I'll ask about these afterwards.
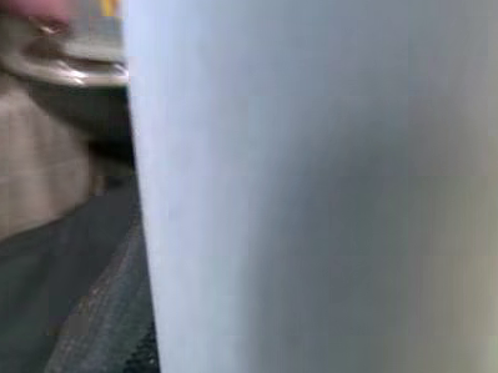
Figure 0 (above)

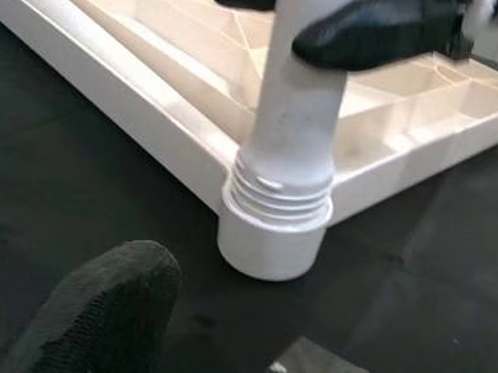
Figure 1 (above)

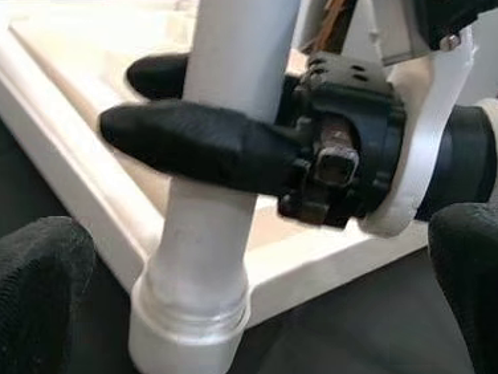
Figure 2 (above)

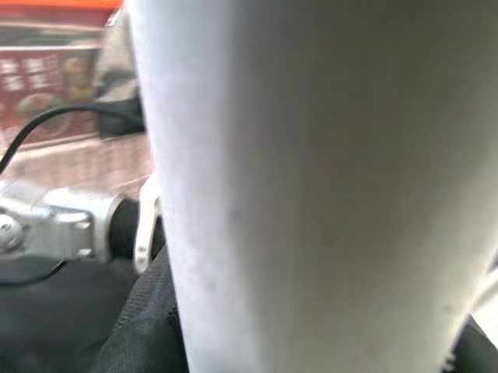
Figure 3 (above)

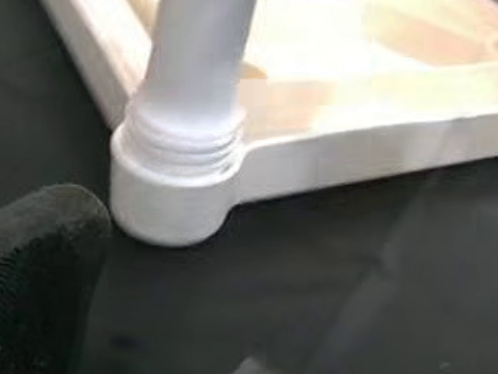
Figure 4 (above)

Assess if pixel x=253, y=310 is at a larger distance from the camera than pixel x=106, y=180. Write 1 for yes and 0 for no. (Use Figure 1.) 0
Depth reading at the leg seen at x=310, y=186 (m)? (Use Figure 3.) Approx. 0.048 meters.
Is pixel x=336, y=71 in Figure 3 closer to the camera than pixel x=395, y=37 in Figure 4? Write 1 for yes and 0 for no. 1
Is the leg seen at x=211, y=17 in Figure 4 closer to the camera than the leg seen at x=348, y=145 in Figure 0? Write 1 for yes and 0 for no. 0
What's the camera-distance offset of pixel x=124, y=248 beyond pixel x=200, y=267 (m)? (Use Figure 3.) Approx. 0.187 meters.
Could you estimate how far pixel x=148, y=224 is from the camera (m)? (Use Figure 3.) Approx. 0.245 meters.
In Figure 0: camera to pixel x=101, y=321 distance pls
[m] Approx. 0.063 meters.
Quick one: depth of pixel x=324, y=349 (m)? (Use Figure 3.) Approx. 0.060 meters.
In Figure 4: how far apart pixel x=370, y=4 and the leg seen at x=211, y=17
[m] Approx. 0.290 meters.
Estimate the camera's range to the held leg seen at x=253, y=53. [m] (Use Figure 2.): Approx. 0.185 meters.
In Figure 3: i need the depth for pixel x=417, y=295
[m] Approx. 0.055 meters.
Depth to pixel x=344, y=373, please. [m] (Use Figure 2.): Approx. 0.298 meters.
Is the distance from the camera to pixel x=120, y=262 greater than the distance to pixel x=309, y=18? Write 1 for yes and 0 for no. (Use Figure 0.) 1
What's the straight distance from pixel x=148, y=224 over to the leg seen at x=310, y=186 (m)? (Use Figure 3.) Approx. 0.218 meters.
